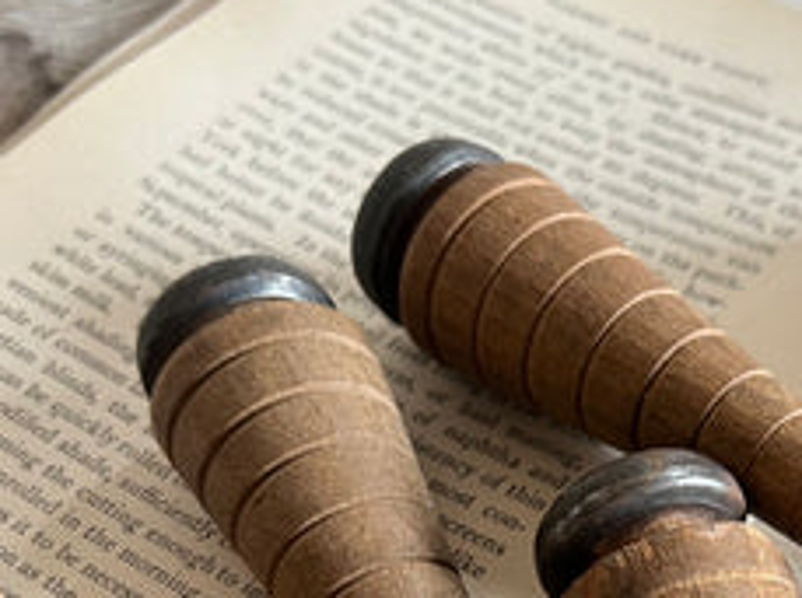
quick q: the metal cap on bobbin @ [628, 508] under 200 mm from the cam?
no

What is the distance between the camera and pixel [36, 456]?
443 mm

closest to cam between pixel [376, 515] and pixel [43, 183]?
pixel [376, 515]

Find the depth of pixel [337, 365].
403 mm

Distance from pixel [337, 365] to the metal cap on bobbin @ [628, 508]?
54 mm

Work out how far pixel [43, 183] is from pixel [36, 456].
60 mm

